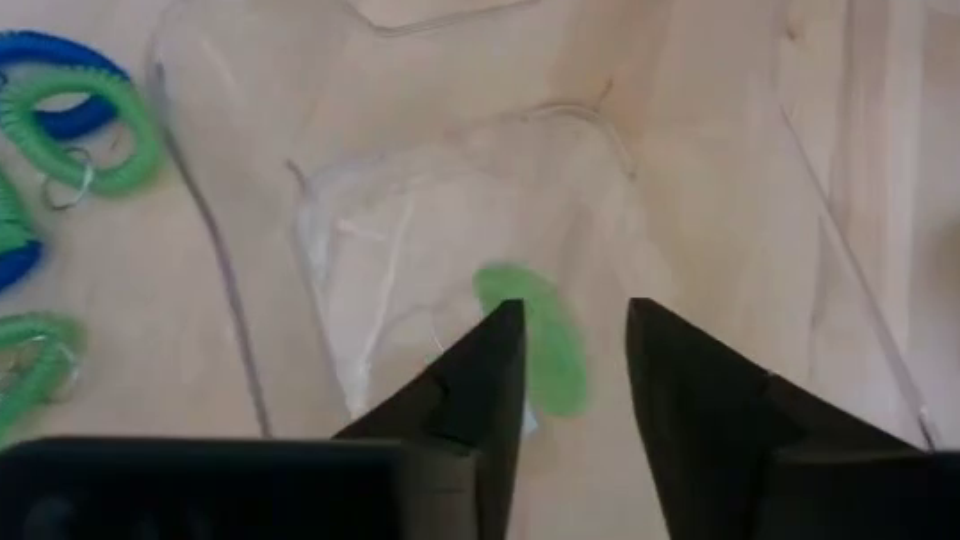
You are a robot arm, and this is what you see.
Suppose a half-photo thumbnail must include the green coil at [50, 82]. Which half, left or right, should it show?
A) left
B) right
A)
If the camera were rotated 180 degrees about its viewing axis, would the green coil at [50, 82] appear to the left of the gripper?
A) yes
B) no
B)
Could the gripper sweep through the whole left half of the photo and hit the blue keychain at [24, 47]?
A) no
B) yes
B)
